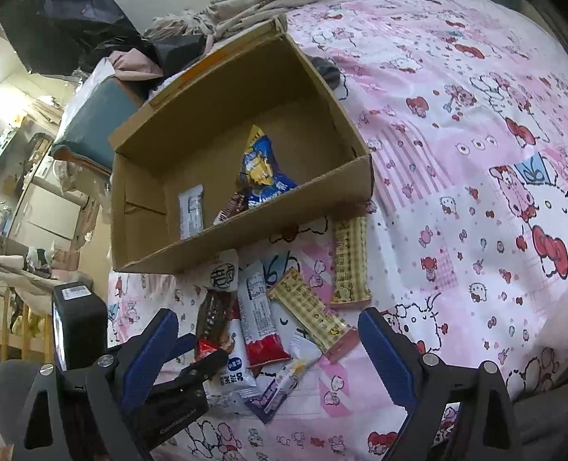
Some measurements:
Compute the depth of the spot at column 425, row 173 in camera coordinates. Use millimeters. Roughly 204 mm from the viewpoint.
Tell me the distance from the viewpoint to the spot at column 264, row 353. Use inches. About 7.8 in.
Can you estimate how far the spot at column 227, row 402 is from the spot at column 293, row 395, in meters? Somewhere around 0.064 m.
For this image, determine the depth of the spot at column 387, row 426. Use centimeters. Approximately 13.2 cm.
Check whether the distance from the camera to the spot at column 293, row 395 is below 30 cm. yes
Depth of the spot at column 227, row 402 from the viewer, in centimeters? The depth is 18.0 cm.
